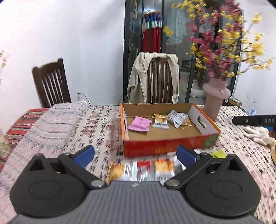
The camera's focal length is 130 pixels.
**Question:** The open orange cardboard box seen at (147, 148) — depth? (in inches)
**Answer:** About 13.3 inches.

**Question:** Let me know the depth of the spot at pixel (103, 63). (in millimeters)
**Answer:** About 1644 millimeters.

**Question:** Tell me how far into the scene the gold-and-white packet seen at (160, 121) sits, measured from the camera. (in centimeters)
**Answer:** About 49.6 centimeters.

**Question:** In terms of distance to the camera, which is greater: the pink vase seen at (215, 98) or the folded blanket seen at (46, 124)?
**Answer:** The pink vase.

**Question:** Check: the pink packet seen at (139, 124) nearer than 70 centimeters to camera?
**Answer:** Yes.

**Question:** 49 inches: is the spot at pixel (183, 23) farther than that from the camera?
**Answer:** Yes.

